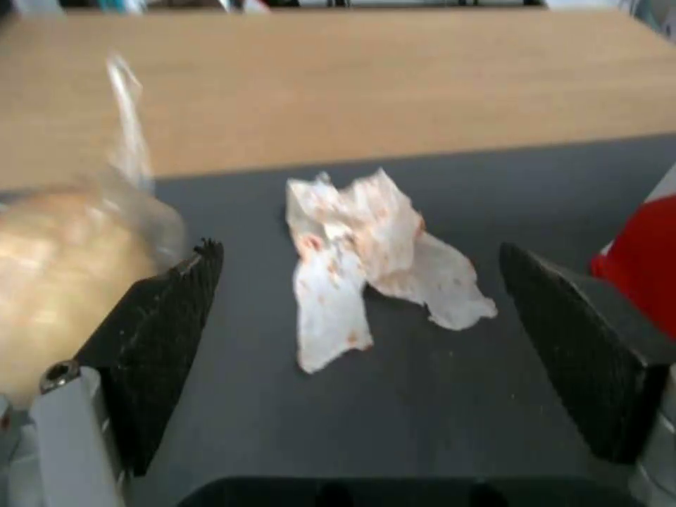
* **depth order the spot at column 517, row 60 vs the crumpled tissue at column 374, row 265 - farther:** The spot at column 517, row 60
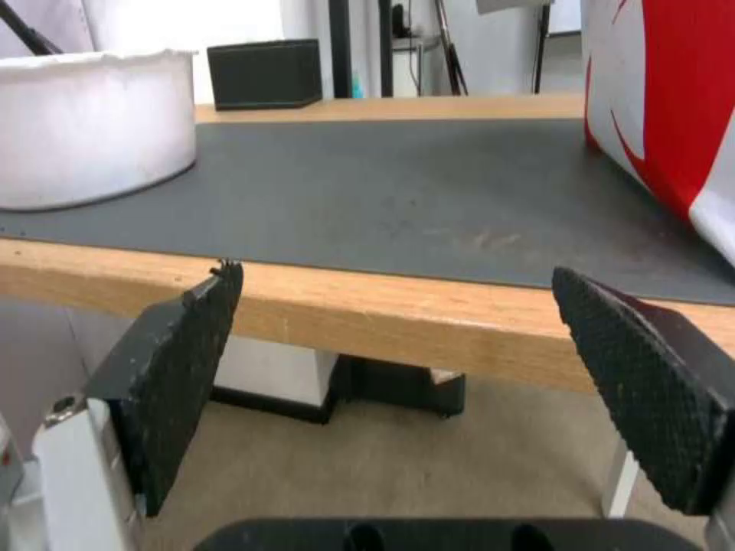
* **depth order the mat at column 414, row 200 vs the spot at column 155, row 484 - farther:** The mat at column 414, row 200
